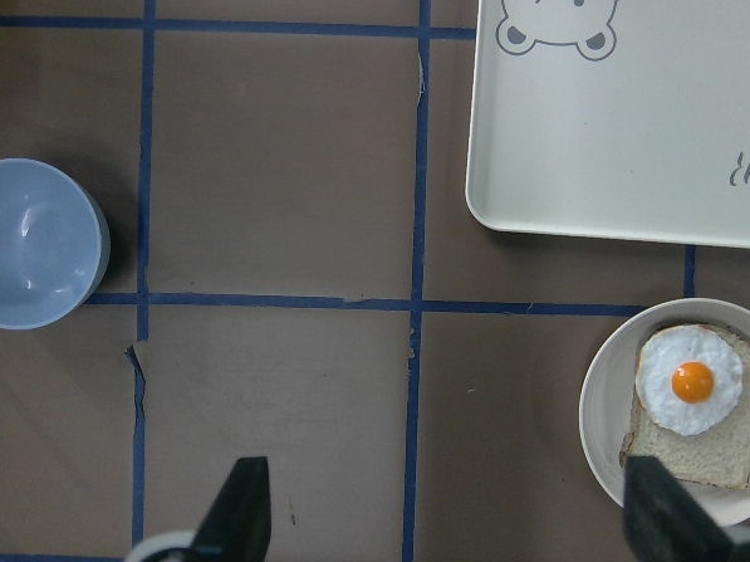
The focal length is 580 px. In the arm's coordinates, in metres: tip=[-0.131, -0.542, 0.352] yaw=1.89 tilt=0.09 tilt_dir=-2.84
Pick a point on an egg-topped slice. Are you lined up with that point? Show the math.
Egg-topped slice: at (690, 370)
Going straight down, the gripper lands at: (410, 321)
Offset right in the image ≈ 0.231 m
Offset up in the image ≈ -0.037 m
Image right, in the arm's axes = (cos(yaw), sin(yaw)) = (cos(1.89), sin(1.89)) = (-0.314, 0.949)
Image up, in the arm's axes = (-sin(yaw), cos(yaw)) = (-0.949, -0.314)
Move = offset right × image right + offset up × image up = 0.231 × (-0.314, 0.949) + (-0.037) × (-0.949, -0.314) = (-0.037, 0.231) m
New position = tip + move = (-0.131, -0.542) + (-0.037, 0.231) = (-0.168, -0.311) m
Distance to move = √((-0.037)² + 0.231²) = 0.234 m
Lined up (within 0.02 m)? 0.234 ≥ 0.02, so no
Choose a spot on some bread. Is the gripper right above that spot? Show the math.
Bread: at (712, 458)
Going straight down, the gripper lands at: (410, 321)
Offset right in the image ≈ 0.258 m
Offset up in the image ≈ -0.117 m
Image right, in the arm's axes = (cos(yaw), sin(yaw)) = (cos(1.89), sin(1.89)) = (-0.314, 0.949)
Image up, in the arm's axes = (-sin(yaw), cos(yaw)) = (-0.949, -0.314)
Move = offset right × image right + offset up × image up = 0.258 × (-0.314, 0.949) + (-0.117) × (-0.949, -0.314) = (0.030, 0.282) m
New position = tip + move = (-0.131, -0.542) + (0.030, 0.282) = (-0.101, -0.260) m
Distance to move = √(0.030² + 0.282²) = 0.284 m
Lined up (within 0.02 m)? 0.284 ≥ 0.02, so no
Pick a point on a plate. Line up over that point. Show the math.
Plate: at (607, 395)
Going straight down, the gripper lands at: (410, 321)
Offset right in the image ≈ 0.172 m
Offset up in the image ≈ -0.064 m
Image right, in the arm's axes = (cos(yaw), sin(yaw)) = (cos(1.89), sin(1.89)) = (-0.314, 0.949)
Image up, in the arm's axes = (-sin(yaw), cos(yaw)) = (-0.949, -0.314)
Move = offset right × image right + offset up × image up = 0.172 × (-0.314, 0.949) + (-0.064) × (-0.949, -0.314) = (0.007, 0.183) m
New position = tip + move = (-0.131, -0.542) + (0.007, 0.183) = (-0.124, -0.359) m
Distance to move = √(0.007² + 0.183²) = 0.183 m
Lined up before moving (within 0.02 m)? 0.183 ≥ 0.02, so no
